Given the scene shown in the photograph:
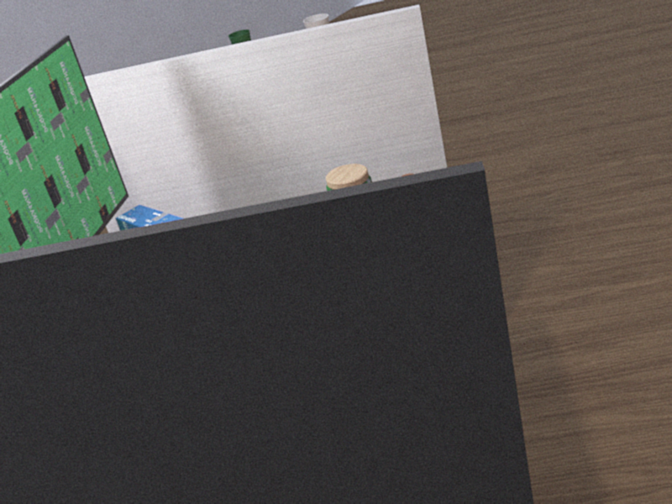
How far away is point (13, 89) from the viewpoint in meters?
1.44

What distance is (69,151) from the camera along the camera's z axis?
1.59 metres

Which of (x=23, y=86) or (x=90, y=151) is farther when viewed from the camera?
(x=90, y=151)

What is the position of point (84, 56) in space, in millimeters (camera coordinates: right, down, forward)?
(-1204, -934, 4214)

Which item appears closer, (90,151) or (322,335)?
(322,335)

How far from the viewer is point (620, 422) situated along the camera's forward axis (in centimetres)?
205.8

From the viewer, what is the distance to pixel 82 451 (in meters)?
0.97

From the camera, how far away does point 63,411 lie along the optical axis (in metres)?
0.94

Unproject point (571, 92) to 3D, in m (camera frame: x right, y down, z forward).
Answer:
(1.015, -0.686, 3.795)

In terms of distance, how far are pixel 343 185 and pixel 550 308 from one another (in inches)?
44.53

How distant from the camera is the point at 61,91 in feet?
5.19

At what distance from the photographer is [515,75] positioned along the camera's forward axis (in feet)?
13.51

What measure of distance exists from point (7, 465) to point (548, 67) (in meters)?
3.58

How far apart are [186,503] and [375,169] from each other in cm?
115.9

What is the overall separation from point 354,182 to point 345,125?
0.43 m

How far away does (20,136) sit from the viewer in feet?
4.75

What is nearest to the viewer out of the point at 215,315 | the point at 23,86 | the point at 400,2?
the point at 215,315

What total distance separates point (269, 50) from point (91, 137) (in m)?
0.45

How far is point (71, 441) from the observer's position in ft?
3.16

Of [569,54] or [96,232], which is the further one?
[569,54]

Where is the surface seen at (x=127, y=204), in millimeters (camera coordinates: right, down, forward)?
(-493, -112, 2082)

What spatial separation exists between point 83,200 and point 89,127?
0.15m

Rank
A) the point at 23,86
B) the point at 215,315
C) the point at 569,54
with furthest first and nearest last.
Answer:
1. the point at 569,54
2. the point at 23,86
3. the point at 215,315
